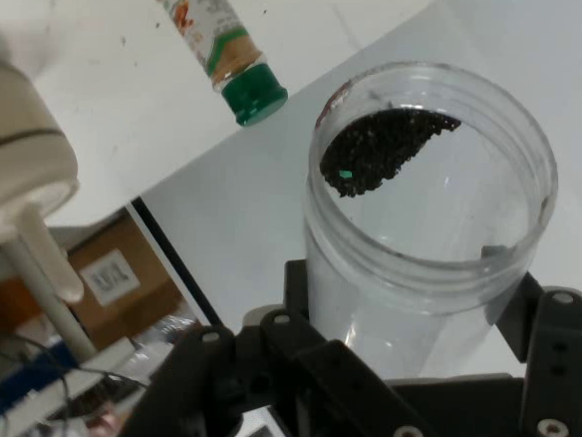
[request] In this image, which is closer: pixel [196, 18] or pixel [95, 84]?
A. pixel [196, 18]
B. pixel [95, 84]
[reply] A. pixel [196, 18]
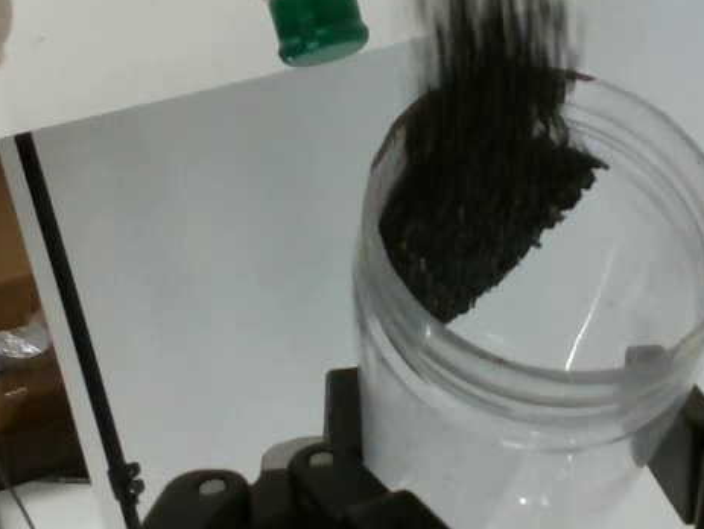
[request] In this image, which is closer: pixel [309, 178] or pixel [53, 491]?
A. pixel [53, 491]
B. pixel [309, 178]
[reply] B. pixel [309, 178]
